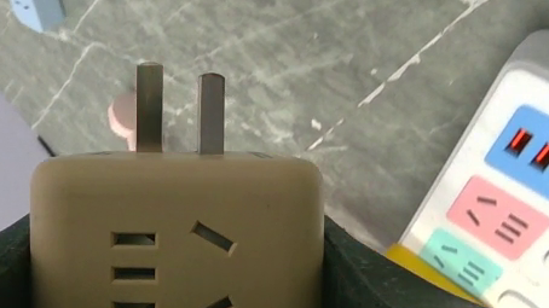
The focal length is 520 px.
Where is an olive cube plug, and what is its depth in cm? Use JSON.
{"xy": [178, 301], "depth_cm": 9.5}
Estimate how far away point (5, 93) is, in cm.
73.0
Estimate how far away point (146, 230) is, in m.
0.10
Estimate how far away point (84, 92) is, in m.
0.54
